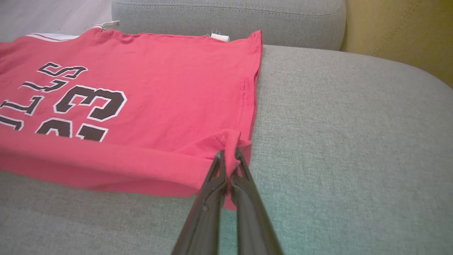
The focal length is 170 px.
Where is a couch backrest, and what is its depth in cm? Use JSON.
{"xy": [227, 18], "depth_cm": 35.4}
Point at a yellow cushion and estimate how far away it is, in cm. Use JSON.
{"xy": [400, 32], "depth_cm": 27.7}
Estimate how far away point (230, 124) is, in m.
0.170
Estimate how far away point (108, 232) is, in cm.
13.4
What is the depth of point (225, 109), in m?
0.181
